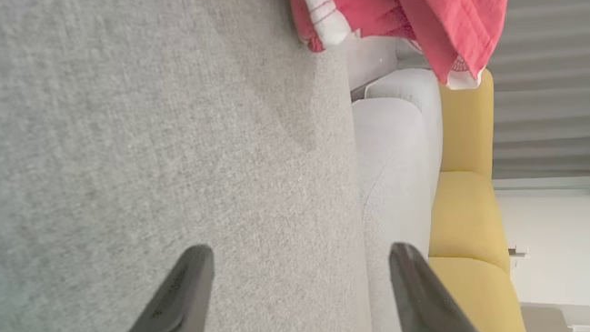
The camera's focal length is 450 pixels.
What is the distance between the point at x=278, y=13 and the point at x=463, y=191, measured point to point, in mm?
2389mm

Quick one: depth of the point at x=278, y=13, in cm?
It's about 21.9cm away.

